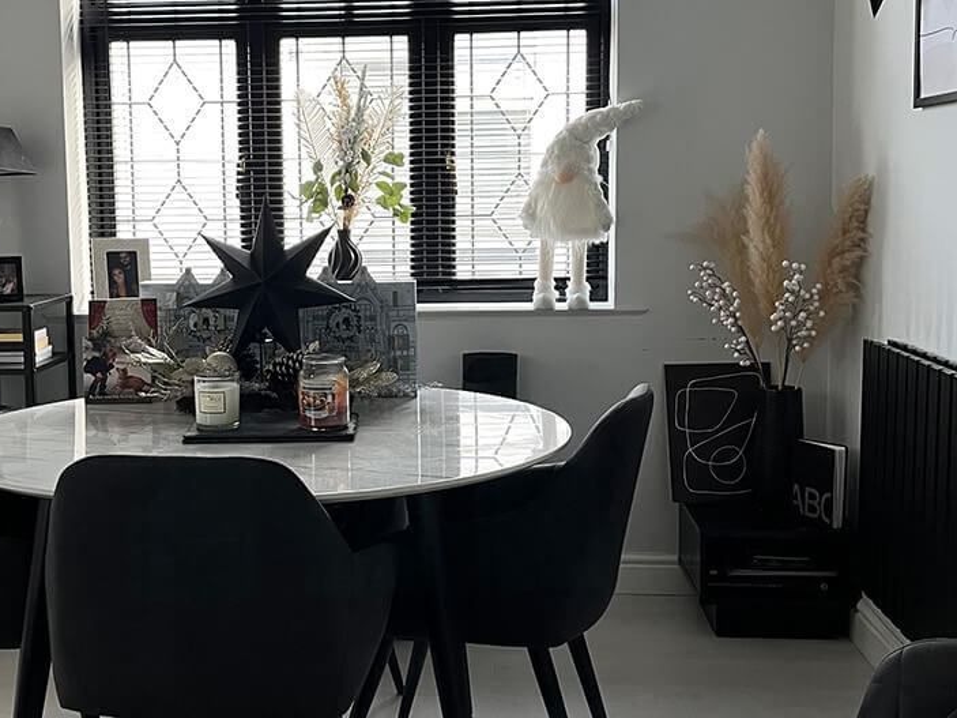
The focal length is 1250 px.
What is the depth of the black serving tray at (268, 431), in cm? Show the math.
Endpoints: (185, 432), (355, 431)
Real span ≈ 32.3 cm
Apparent span = √((355 − 185)² + (432 − 431)²) = 170 px
Distance = focal length × real span ÷ apparent span = 1250 × 32.3 ÷ 170 = 237.5 cm
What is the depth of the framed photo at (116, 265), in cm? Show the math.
Endpoints: (116, 238), (116, 299)
Real span ≈ 14.8 cm
Apparent span = 299 − 238 = 61 px
Distance = focal length × real span ÷ apparent span = 1250 × 14.8 ÷ 61 = 303.3 cm
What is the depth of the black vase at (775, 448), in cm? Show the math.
Endpoints: (786, 385), (771, 511)
Real span ≈ 36.0 cm
Apparent span = √((786 − 771)² + (511 − 385)²) = 127 px
Distance = focal length × real span ÷ apparent span = 1250 × 36.0 ÷ 127 = 354.3 cm
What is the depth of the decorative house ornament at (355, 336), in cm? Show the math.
Endpoints: (364, 273), (364, 395)
Real span ≈ 26.6 cm
Apparent span = 395 − 273 = 122 px
Distance = focal length × real span ÷ apparent span = 1250 × 26.6 ÷ 122 = 272.5 cm
